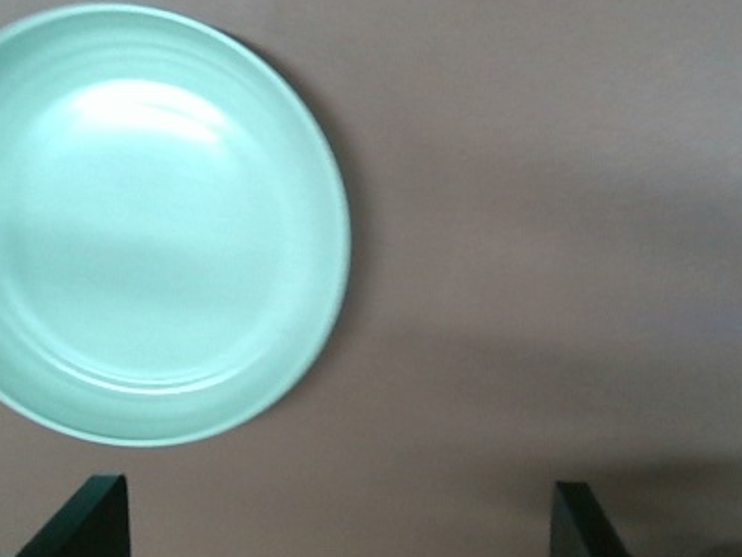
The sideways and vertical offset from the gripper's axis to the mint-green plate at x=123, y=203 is 11 cm to the left and 7 cm up.
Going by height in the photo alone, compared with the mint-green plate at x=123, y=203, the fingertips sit lower.
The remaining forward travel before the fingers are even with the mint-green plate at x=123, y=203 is 18 cm.
